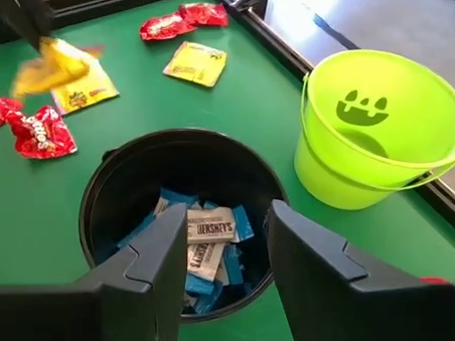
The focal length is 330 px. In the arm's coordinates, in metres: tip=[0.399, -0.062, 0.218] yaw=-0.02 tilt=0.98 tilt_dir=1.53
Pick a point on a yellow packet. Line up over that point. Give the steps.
Yellow packet: at (197, 63)
Where the gripper would land: (206, 327)
Gap right in the image ≈ -0.010 m
Gap up in the image ≈ 0.347 m
Image right, in the arm's axes = (cos(yaw), sin(yaw)) = (cos(-0.02), sin(-0.02)) = (1.000, -0.020)
Image up, in the arm's axes = (-sin(yaw), cos(yaw)) = (0.020, 1.000)
Move = gap right × image right + gap up × image up = -0.010 × (1.000, -0.020) + 0.347 × (0.020, 1.000) = (-0.003, 0.347) m
Target = tip + move = (0.399, -0.062) + (-0.003, 0.347) = (0.396, 0.285) m
Distance to move = √((-0.003)² + 0.347²) = 0.347 m
Lined up before moving (within 0.02 m)? 0.347 ≥ 0.02, so no
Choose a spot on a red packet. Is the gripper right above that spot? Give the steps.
Red packet: at (45, 141)
Where the gripper would land: (206, 327)
Gap right in the image ≈ -0.185 m
Gap up in the image ≈ 0.190 m
Image right, in the arm's axes = (cos(yaw), sin(yaw)) = (cos(-0.02), sin(-0.02)) = (1.000, -0.020)
Image up, in the arm's axes = (-sin(yaw), cos(yaw)) = (0.020, 1.000)
Move = gap right × image right + gap up × image up = -0.185 × (1.000, -0.020) + 0.190 × (0.020, 1.000) = (-0.181, 0.194) m
Target = tip + move = (0.399, -0.062) + (-0.181, 0.194) = (0.218, 0.132) m
Distance to move = √((-0.181)² + 0.194²) = 0.265 m
Lined up (within 0.02 m)? 0.265 ≥ 0.02, so no
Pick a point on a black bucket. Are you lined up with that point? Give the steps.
Black bucket: at (188, 160)
Where the gripper would land: (206, 327)
Gap right in the image ≈ -0.017 m
Gap up in the image ≈ 0.124 m
Image right, in the arm's axes = (cos(yaw), sin(yaw)) = (cos(-0.02), sin(-0.02)) = (1.000, -0.020)
Image up, in the arm's axes = (-sin(yaw), cos(yaw)) = (0.020, 1.000)
Move = gap right × image right + gap up × image up = -0.017 × (1.000, -0.020) + 0.124 × (0.020, 1.000) = (-0.015, 0.124) m
Target = tip + move = (0.399, -0.062) + (-0.015, 0.124) = (0.384, 0.062) m
Distance to move = √((-0.015)² + 0.124²) = 0.125 m
Lined up (within 0.02 m)? 0.125 ≥ 0.02, so no
